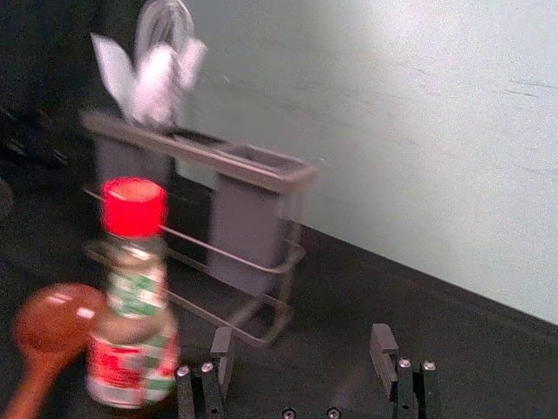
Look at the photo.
> In this image, is the spot at pixel (377, 68) over 1000 millimetres away from the camera?
[A] No
[B] Yes
A
> Please compute the straight-line distance between the spot at pixel (121, 203) and the spot at pixel (372, 390).
[A] 258 millimetres
[B] 118 millimetres
A
> Next: depth of the spot at pixel (316, 22) minus depth of the spot at pixel (512, 18).
[A] 36 millimetres
[B] 168 millimetres
[C] 364 millimetres
[D] 78 millimetres
B
> What depth does the camera see the spot at pixel (121, 203) at?
[A] 357 millimetres
[B] 182 millimetres
B
> Which object, the spot at pixel (314, 122) or the spot at pixel (372, 390), has more distance to the camera?
[A] the spot at pixel (314, 122)
[B] the spot at pixel (372, 390)
A
> Estimate the distance between the camera and the spot at pixel (542, 195).
[A] 639 millimetres
[B] 1338 millimetres
A
> Please determine how far apart the spot at pixel (542, 195) and the spot at pixel (377, 68) are.
[A] 284 millimetres
[B] 579 millimetres
[C] 406 millimetres
[D] 827 millimetres
C
